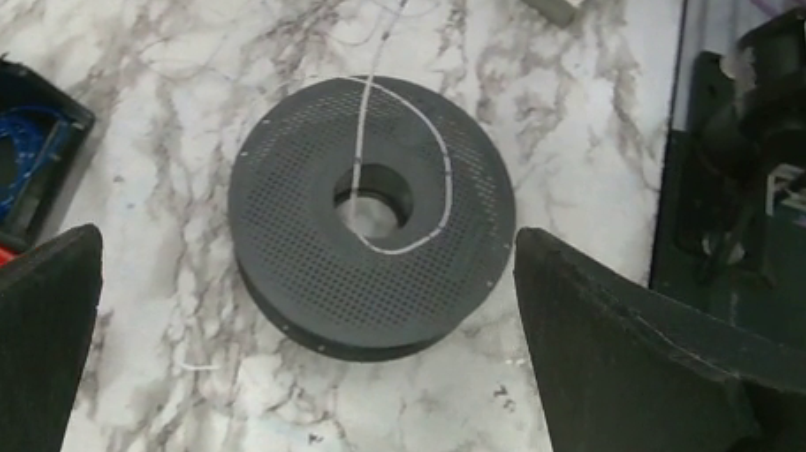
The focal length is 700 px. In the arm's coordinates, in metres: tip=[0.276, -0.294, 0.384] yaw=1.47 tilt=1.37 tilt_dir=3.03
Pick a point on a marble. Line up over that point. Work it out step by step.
Marble: pixel (228, 449)
Going straight down, the gripper lands at: (299, 441)
Error right in the picture ≈ -0.048 m
Error up in the picture ≈ -0.006 m
Picture right, in the arm's axes = (cos(yaw), sin(yaw)) = (cos(1.47), sin(1.47)) = (0.101, 0.995)
Picture up, in the arm's axes = (-sin(yaw), cos(yaw)) = (-0.995, 0.101)
Move = error right × picture right + error up × picture up = -0.048 × (0.101, 0.995) + (-0.006) × (-0.995, 0.101) = (0.001, -0.048) m
Goal = tip + move = (0.276, -0.294) + (0.001, -0.048) = (0.277, -0.342) m
Length of the move = √(0.001² + (-0.048)²) = 0.048 m
Lined up to begin with (within 0.02 m)? 0.048 ≥ 0.02, so no
